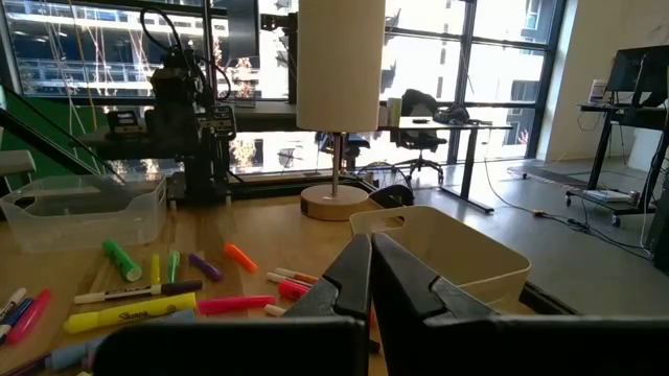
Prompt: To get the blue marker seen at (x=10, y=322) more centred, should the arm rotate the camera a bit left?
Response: yes

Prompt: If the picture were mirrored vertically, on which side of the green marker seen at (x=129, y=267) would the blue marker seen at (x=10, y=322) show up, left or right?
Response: left

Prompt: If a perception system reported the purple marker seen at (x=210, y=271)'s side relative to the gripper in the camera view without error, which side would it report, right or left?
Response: left

